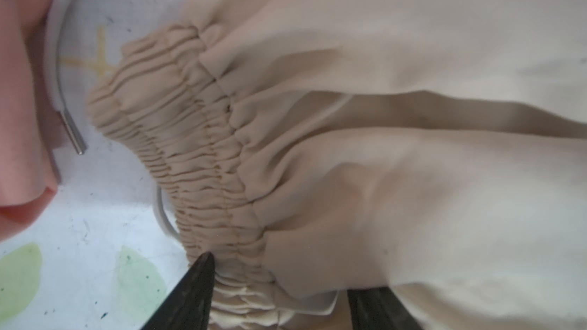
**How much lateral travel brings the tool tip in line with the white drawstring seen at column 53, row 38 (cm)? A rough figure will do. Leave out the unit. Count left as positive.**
9

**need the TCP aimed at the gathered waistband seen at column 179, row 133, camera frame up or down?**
up

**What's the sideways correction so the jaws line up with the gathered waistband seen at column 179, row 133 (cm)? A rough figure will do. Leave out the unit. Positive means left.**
4

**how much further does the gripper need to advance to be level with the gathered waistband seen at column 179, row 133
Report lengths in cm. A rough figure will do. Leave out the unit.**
2

